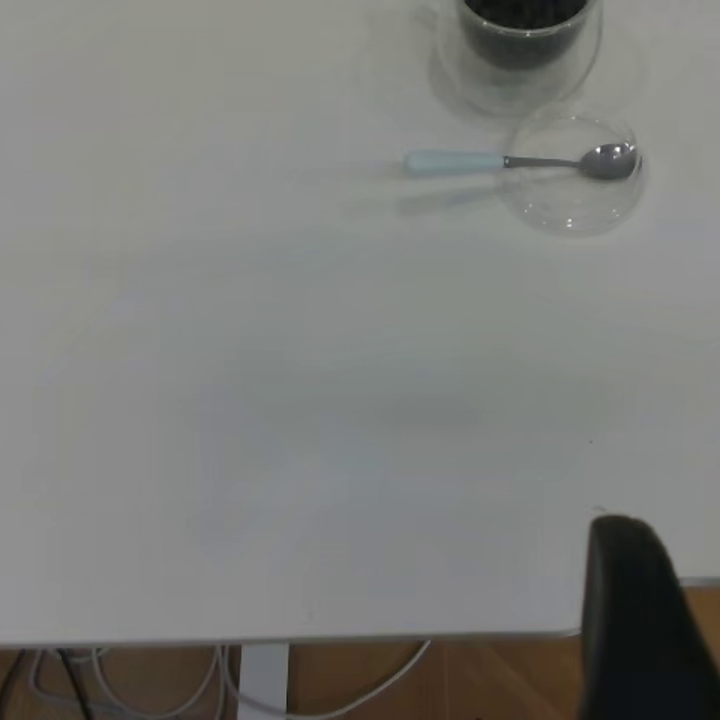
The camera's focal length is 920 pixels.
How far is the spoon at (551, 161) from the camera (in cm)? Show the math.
True size ≈ 14.1 cm
Endpoints: (404, 161), (636, 161)
Size in the image = 636 - 404 = 232 px
Depth = focal length * true size / size in the image = 920 * 14.1 / 232 = 55.9 cm
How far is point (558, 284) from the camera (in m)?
0.533
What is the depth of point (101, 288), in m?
0.534
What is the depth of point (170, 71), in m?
0.599
